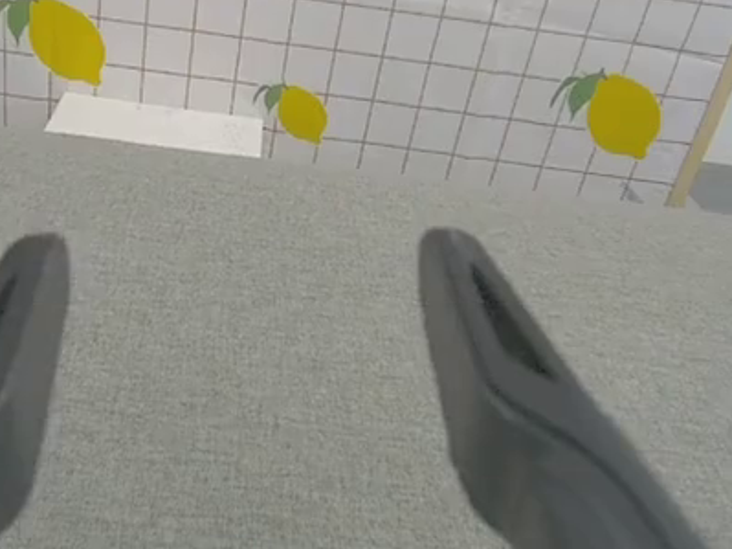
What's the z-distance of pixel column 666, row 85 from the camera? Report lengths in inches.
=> 38.5
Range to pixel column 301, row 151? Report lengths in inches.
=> 38.7
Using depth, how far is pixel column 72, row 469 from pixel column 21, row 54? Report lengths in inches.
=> 29.6
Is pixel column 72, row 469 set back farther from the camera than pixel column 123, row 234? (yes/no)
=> No
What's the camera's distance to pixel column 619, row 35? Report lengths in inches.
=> 37.1
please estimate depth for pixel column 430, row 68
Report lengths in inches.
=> 37.3
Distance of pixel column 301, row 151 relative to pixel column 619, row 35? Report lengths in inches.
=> 13.3
